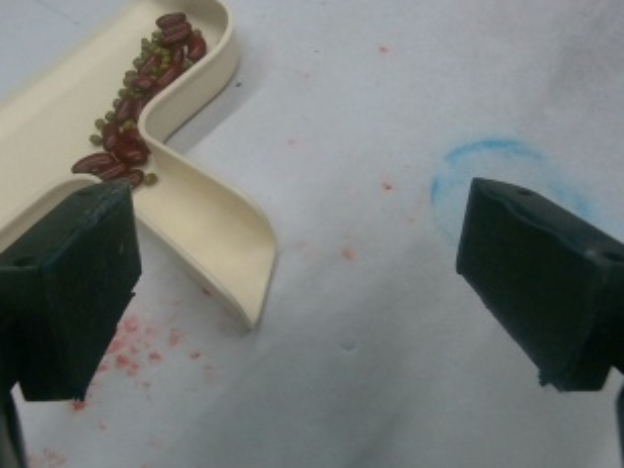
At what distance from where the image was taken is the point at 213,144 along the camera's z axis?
171 millimetres

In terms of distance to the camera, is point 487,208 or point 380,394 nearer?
point 487,208

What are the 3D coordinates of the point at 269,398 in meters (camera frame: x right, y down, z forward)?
(-0.012, 0.045, 0.119)

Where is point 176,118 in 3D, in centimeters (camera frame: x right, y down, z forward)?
(-5.5, -4.7, 17.2)

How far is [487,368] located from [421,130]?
3.38 inches

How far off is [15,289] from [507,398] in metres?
0.112

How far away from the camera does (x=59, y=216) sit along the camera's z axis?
0.082 m

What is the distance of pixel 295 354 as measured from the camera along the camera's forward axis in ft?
0.410

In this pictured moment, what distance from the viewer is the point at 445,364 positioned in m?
0.119

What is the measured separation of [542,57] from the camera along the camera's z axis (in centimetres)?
17.4

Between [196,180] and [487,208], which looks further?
[196,180]

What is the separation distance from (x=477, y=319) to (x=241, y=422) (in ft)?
0.232

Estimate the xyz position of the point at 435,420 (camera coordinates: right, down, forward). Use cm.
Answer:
(3.1, 4.7, 11.3)

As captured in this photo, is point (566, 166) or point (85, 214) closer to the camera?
point (85, 214)

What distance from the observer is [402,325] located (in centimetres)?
12.6

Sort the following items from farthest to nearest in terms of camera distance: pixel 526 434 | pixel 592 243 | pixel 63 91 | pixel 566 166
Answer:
1. pixel 63 91
2. pixel 566 166
3. pixel 526 434
4. pixel 592 243

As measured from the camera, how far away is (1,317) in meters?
0.066

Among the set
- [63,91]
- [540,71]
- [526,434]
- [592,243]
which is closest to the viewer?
[592,243]

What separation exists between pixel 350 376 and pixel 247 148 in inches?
3.68

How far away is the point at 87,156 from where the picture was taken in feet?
0.569

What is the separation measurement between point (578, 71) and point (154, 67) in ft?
0.561

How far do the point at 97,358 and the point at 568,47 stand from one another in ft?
0.634

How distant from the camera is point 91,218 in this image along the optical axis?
81 mm
